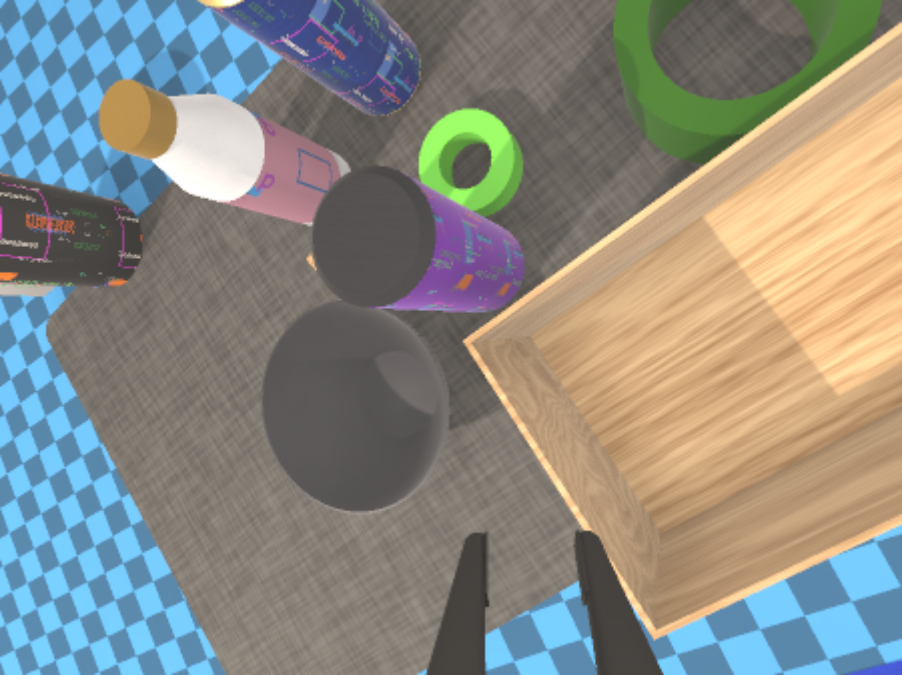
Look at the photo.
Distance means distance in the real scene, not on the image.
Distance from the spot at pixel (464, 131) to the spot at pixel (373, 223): 5 inches
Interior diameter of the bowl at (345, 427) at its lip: 4 inches
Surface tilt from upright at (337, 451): 30 degrees
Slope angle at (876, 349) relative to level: 0 degrees
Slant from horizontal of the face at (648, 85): 0 degrees
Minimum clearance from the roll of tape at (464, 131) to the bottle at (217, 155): 2 inches
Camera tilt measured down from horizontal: 67 degrees
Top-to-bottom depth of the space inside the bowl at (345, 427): 2 inches
